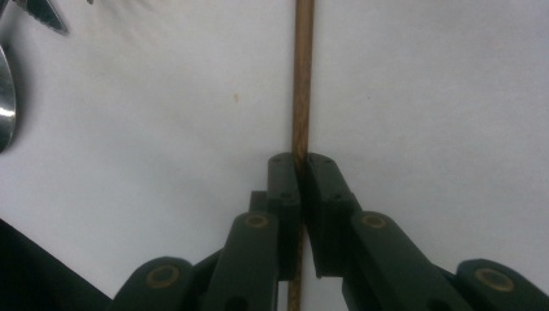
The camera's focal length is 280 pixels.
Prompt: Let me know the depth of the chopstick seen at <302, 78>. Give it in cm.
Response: 10.2

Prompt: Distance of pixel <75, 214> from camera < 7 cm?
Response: Nope

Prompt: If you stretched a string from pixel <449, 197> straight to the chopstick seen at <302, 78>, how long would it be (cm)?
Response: 7.1

